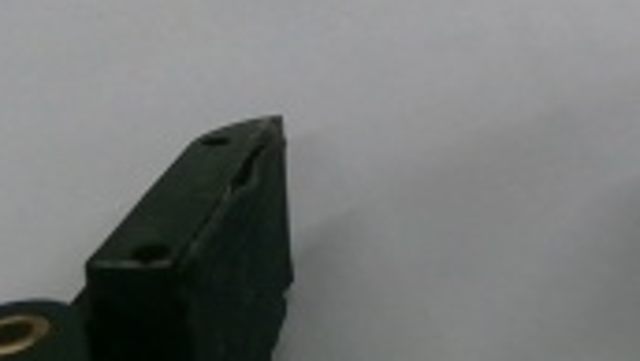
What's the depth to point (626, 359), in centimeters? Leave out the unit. 10.1
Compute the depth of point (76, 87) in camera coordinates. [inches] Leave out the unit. 5.0
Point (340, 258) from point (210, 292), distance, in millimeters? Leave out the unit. 40
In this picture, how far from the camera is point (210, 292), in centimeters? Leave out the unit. 7.3
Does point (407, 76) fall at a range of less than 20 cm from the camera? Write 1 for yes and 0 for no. 1
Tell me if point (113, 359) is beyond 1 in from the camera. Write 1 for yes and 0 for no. 1
